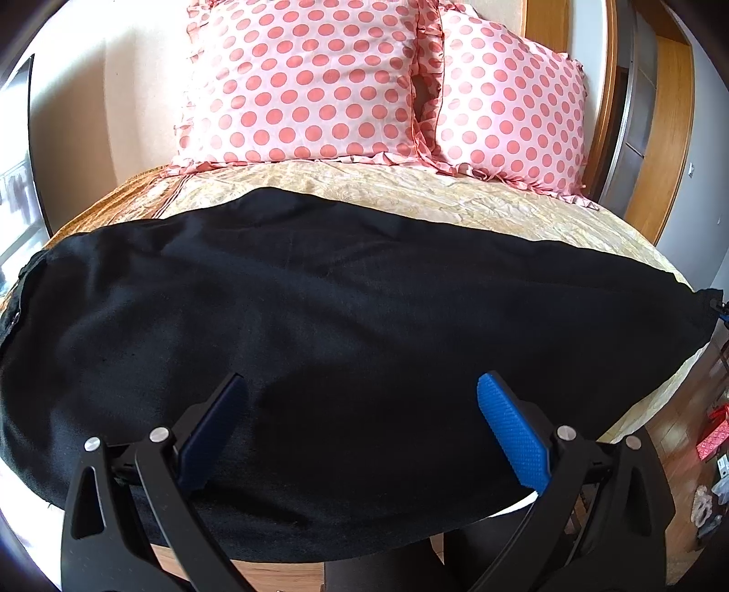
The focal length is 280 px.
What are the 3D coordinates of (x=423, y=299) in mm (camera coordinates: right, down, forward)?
(35, 1, 165)

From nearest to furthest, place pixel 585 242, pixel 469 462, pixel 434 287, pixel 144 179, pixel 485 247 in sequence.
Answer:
pixel 469 462, pixel 434 287, pixel 485 247, pixel 585 242, pixel 144 179

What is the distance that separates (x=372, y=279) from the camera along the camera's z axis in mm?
168

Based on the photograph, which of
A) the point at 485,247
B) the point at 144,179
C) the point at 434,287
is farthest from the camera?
the point at 144,179

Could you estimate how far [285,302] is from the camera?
0.153m

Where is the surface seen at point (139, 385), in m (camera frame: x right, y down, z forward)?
(-0.113, 0.044, 0.101)

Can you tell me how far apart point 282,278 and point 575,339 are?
0.662 feet

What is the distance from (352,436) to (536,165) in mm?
582

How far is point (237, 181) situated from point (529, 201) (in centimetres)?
46.4

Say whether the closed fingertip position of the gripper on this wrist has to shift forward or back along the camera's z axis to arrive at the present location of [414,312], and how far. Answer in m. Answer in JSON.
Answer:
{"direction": "forward", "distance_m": 0.027}

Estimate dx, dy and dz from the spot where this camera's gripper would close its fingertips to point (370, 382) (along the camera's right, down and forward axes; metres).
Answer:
(0.003, 0.004, -0.006)

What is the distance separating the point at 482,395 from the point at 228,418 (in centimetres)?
10.2

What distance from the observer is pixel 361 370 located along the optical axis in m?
0.128

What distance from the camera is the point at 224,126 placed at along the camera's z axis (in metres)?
0.370

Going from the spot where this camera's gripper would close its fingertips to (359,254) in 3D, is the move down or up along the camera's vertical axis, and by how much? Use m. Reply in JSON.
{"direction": "up", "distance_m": 0.063}

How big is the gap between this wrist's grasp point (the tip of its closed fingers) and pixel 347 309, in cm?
3.7

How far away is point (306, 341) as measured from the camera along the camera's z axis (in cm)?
13.8

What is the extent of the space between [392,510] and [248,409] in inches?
2.86

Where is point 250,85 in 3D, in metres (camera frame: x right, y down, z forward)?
(-0.192, -0.360, 0.344)

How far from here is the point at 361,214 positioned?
230 mm

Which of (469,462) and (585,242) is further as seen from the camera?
(585,242)

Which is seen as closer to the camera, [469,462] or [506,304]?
[469,462]

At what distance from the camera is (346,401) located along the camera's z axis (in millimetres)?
116

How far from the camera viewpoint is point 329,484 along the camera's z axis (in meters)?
0.087

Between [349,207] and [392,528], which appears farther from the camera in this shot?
[349,207]

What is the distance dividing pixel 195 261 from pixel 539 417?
207mm

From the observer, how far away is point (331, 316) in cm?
14.9
